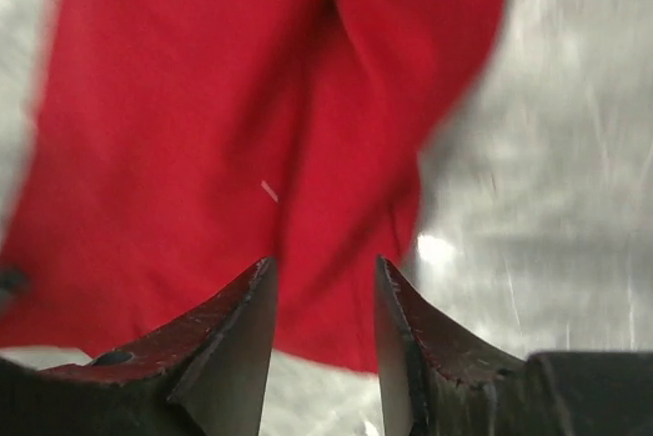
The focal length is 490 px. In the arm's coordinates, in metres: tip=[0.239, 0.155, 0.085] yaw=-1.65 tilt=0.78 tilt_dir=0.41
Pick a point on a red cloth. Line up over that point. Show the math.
Red cloth: at (249, 61)
Going straight down, the gripper lands at: (392, 226)
Gap right in the picture ~ -0.053 m
Gap up in the picture ~ 0.066 m
Picture right, in the arm's axes = (cos(yaw), sin(yaw)) = (cos(-1.65), sin(-1.65)) = (-0.079, -0.997)
Picture up, in the arm's axes = (-sin(yaw), cos(yaw)) = (0.997, -0.079)
Move = gap right * picture right + gap up * picture up = -0.053 * (-0.079, -0.997) + 0.066 * (0.997, -0.079) = (0.070, 0.048) m
New position = tip + move = (0.239, 0.155) + (0.070, 0.048) = (0.309, 0.203) m
Distance to move = sqrt(0.070**2 + 0.048**2) = 0.085 m
Lined up before the move (within 0.02 m)? 0.085 >= 0.02, so no
